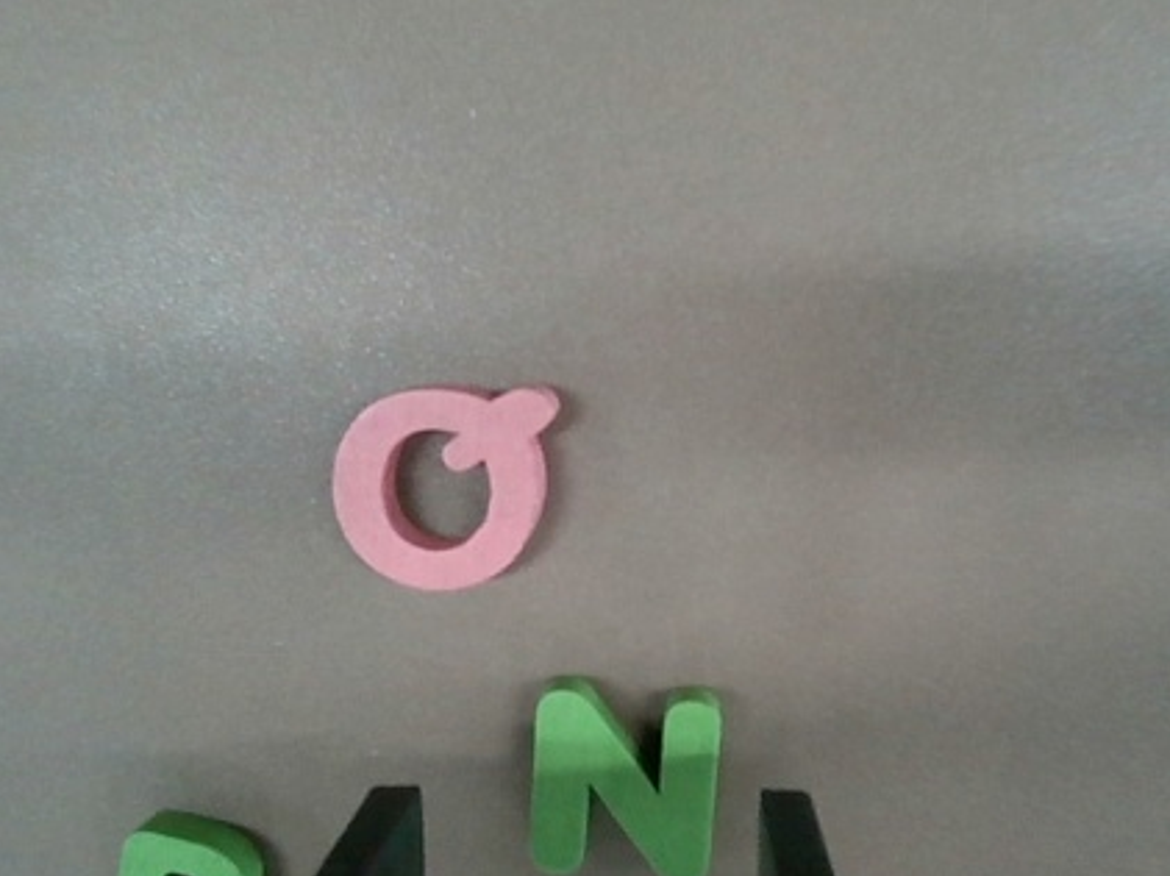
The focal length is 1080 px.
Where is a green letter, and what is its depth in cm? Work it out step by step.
Position in the image: (585, 755)
Endpoints: (534, 773), (714, 789)
Span in the image = √((714 - 534)² + (789 - 773)²) = 181 px
Actual span ≈ 2.9 cm
Distance = focal length · actual span / span in the image = 1080 · 2.9 / 181 = 17.3 cm
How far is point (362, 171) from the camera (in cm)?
16.9
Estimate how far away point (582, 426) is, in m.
0.173
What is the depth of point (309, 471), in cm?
17.7
